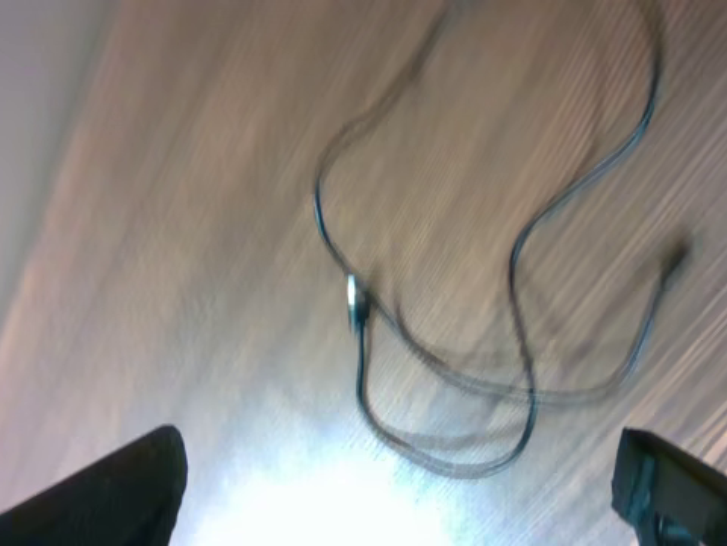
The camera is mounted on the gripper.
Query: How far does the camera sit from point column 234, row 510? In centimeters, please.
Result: 35.8
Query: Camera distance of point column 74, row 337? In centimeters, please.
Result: 44.8
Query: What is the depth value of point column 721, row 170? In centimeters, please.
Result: 21.1
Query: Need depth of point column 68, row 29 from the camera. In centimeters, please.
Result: 41.4
